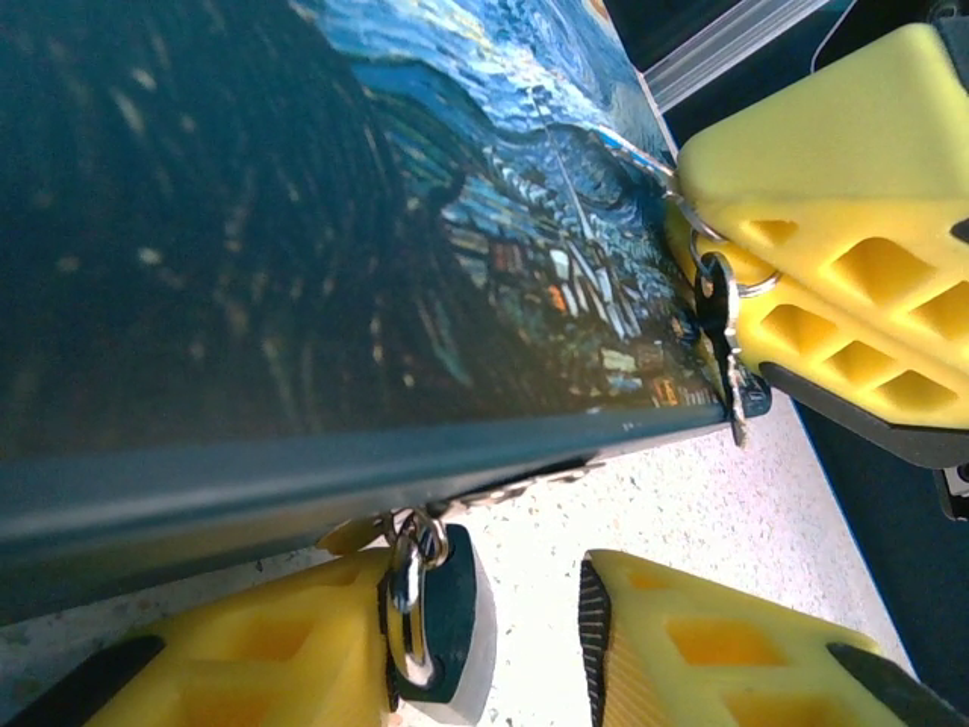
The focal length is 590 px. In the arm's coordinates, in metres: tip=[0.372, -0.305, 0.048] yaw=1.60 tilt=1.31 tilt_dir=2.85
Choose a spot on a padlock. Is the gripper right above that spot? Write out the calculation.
Padlock: pixel (436, 615)
Going straight down, the gripper lands at: (351, 619)
Error right in the image: about -0.009 m, ignoring height (the point only appears right of the landing spot because of the viewpoint)
Error up in the image: about -0.007 m
Image right, in the arm's axes = (cos(yaw), sin(yaw)) = (cos(1.60), sin(1.60)) = (-0.029, 1.000)
Image up, in the arm's axes = (-sin(yaw), cos(yaw)) = (-1.000, -0.029)
Move = error right * image right + error up * image up = -0.009 * (-0.029, 1.000) + (-0.007) * (-1.000, -0.029) = (0.007, -0.009) m
New position = tip + move = (0.372, -0.305) + (0.007, -0.009) = (0.379, -0.314) m
Distance to move = sqrt(0.007^2 + (-0.009)^2) = 0.011 m
Lined up (within 0.02 m)? 0.011 < 0.02, so yes
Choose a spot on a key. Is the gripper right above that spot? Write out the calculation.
Key: pixel (721, 333)
Going straight down, the gripper lands at: (351, 619)
Error right in the image: about 0.002 m
Error up in the image: about 0.028 m
Image right, in the arm's axes = (cos(yaw), sin(yaw)) = (cos(1.60), sin(1.60)) = (-0.029, 1.000)
Image up, in the arm's axes = (-sin(yaw), cos(yaw)) = (-1.000, -0.029)
Move = error right * image right + error up * image up = 0.002 * (-0.029, 1.000) + 0.028 * (-1.000, -0.029) = (-0.028, 0.001) m
New position = tip + move = (0.372, -0.305) + (-0.028, 0.001) = (0.344, -0.304) m
Distance to move = sqrt((-0.028)^2 + 0.001^2) = 0.028 m
Lined up (within 0.02 m)? 0.028 >= 0.02, so no
